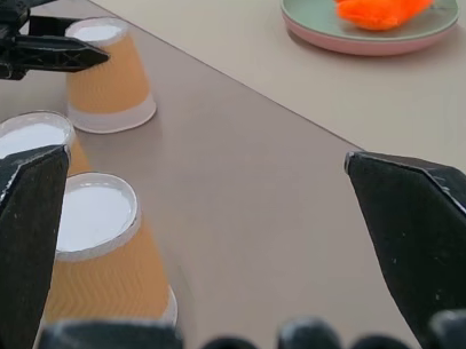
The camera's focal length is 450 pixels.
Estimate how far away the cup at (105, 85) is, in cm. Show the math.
Physical size ≈ 9.9 cm
Endpoints: (89, 19), (117, 130)
Size in pixels = √((117 - 89)² + (130 - 19)²) = 114 px
Depth = focal length × physical size / size in pixels = 450 × 9.9 / 114 = 39.1 cm
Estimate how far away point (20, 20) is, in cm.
36.8
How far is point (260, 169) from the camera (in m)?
0.36
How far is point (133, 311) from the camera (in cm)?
21.3
